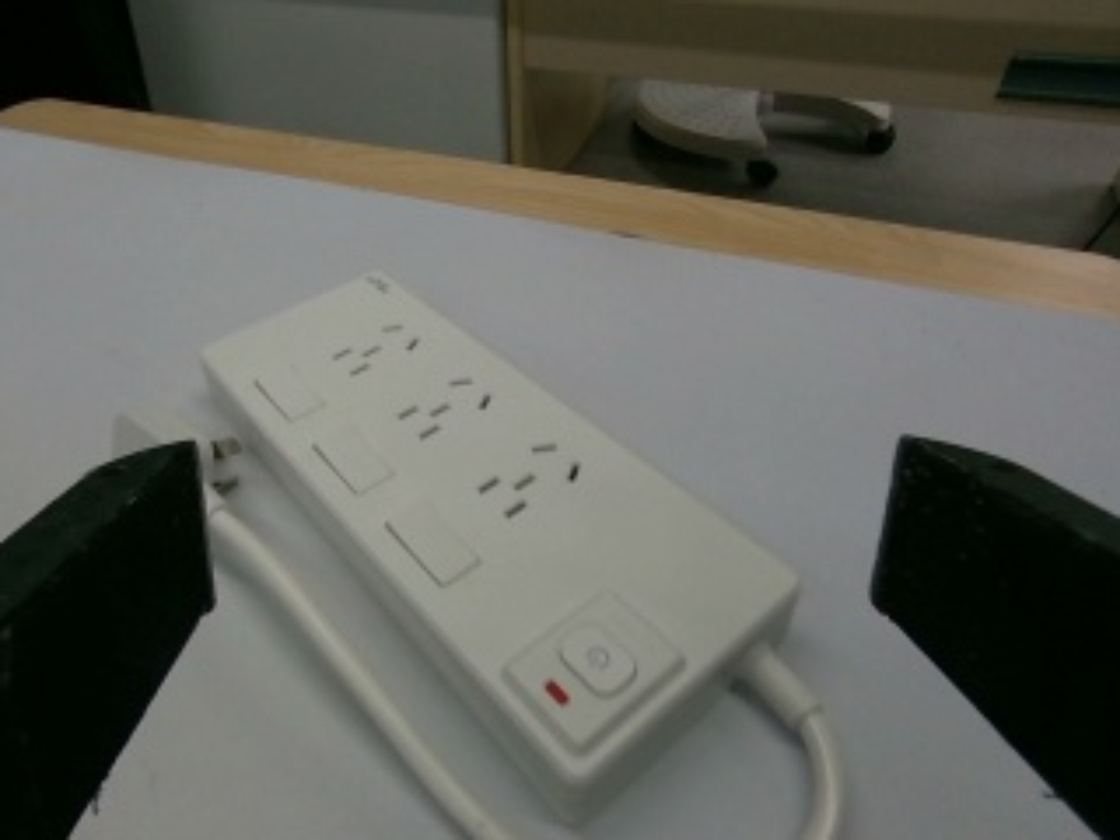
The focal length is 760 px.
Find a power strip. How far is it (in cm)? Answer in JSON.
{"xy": [586, 600], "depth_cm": 20.1}
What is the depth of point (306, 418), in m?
0.26
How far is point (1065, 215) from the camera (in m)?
1.56
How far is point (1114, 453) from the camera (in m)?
0.26
